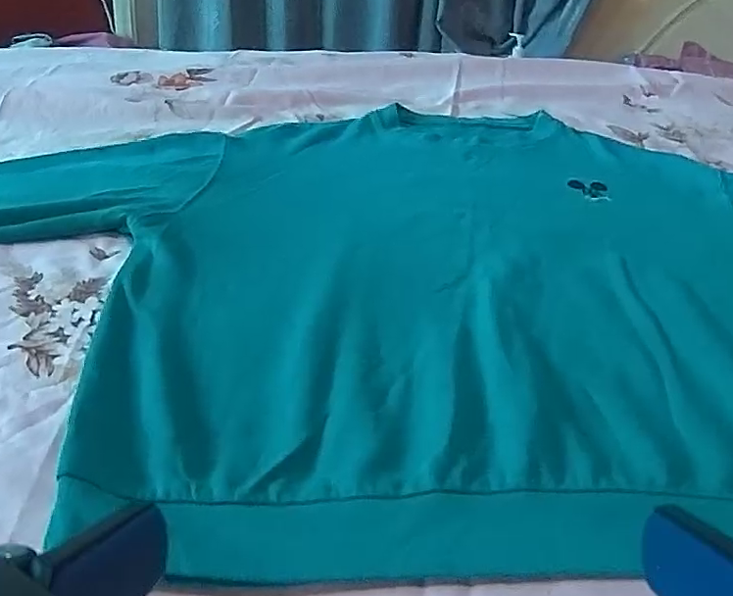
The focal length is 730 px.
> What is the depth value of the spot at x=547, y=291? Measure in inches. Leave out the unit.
18.6
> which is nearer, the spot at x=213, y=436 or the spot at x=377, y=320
spot at x=213, y=436
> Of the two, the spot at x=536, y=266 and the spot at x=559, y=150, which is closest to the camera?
spot at x=536, y=266
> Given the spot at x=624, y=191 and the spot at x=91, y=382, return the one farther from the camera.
spot at x=624, y=191
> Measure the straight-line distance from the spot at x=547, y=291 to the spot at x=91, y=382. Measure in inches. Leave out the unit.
11.4
